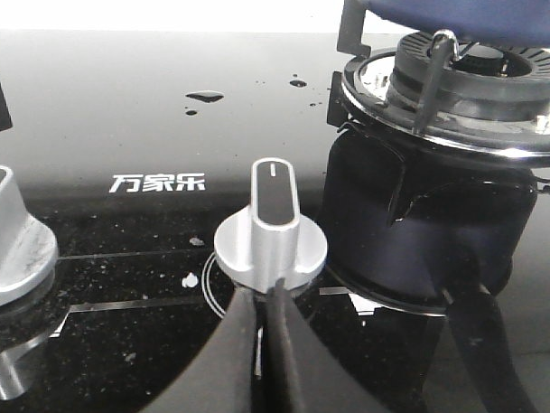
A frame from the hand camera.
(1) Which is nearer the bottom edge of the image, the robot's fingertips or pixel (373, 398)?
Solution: Pixel (373, 398)
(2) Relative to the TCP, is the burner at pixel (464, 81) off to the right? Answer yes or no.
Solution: Yes
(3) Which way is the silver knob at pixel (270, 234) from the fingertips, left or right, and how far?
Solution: Right: 0.4 cm
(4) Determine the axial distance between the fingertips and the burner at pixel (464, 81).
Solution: 17.2 cm
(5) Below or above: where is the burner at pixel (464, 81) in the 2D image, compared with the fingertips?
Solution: Above
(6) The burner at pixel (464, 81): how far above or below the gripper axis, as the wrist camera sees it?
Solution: Up: 4.1 cm
